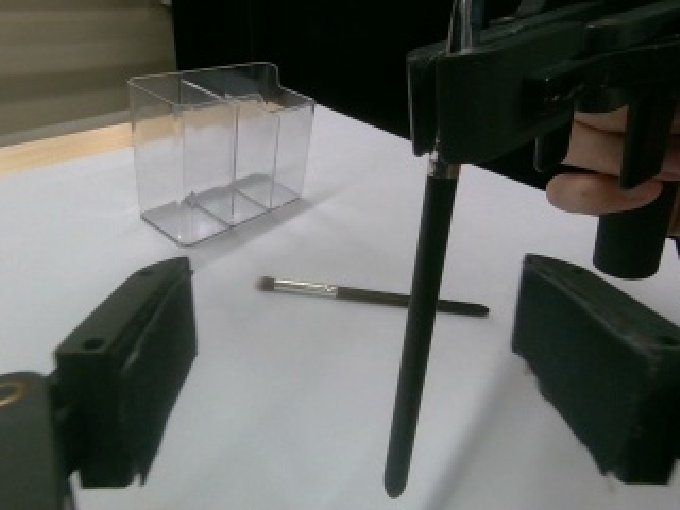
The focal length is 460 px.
Q1. Find the depth of the silver ferrule seen at column 309, row 290. Use inches. A rough figure will do. Write numbers in words.
A1. Twelve inches

Q2. Seen from the camera, which is farther off, the slim black-handled makeup brush seen at column 421, row 319 or the point at column 364, row 77?
A2. The point at column 364, row 77

Q3. what is distance of the point at column 151, row 258 to the camera
Use inches. A rough figure will do. Write numbers in words.
A3. Twelve inches

Q4. Is the point at column 372, row 455 in excess of 4 inches from the lens?
A4. Yes

Q5. Report the point-to-point distance between the slim black-handled makeup brush seen at column 421, row 319 and the silver ferrule seen at column 309, row 290. Use inches. A rough figure will do. Write numbers in words.
A5. Seven inches

